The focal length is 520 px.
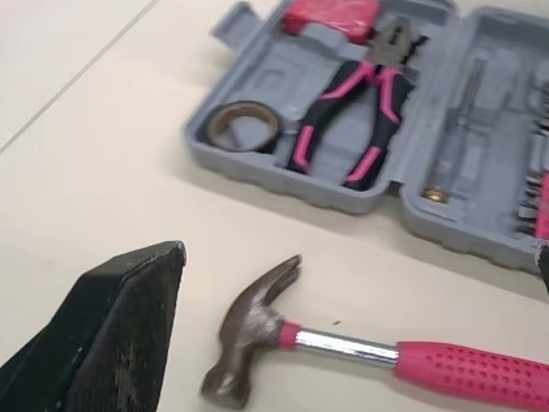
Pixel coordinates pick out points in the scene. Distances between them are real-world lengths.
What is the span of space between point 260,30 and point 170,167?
11.5cm

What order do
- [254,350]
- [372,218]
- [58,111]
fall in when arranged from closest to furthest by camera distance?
[254,350] < [372,218] < [58,111]

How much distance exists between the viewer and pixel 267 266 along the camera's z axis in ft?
0.828

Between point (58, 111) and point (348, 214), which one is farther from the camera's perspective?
point (58, 111)

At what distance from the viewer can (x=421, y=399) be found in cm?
21.0

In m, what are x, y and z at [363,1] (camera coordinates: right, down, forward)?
(0.063, -0.144, 0.357)

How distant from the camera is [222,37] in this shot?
1.084 ft

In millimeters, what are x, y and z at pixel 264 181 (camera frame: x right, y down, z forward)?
(-5, -13, 279)

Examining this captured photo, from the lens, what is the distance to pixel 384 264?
250 mm

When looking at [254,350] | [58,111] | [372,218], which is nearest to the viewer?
[254,350]

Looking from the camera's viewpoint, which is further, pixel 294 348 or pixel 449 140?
pixel 449 140

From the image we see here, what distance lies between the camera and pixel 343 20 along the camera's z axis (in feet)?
1.142

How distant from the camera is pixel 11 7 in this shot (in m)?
0.409

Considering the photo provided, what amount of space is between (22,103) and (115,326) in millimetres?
315

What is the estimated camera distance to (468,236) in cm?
23.9

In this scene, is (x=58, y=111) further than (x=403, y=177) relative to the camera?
Yes

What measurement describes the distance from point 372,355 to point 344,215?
7.8cm

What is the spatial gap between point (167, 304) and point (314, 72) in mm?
259

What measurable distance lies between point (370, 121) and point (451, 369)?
0.488 feet

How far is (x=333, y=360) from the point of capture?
0.223m

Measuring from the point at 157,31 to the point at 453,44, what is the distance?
20.8cm

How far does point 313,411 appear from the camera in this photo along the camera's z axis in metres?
0.211

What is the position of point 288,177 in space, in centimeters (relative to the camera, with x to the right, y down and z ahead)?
(0.8, -1.4, 26.8)
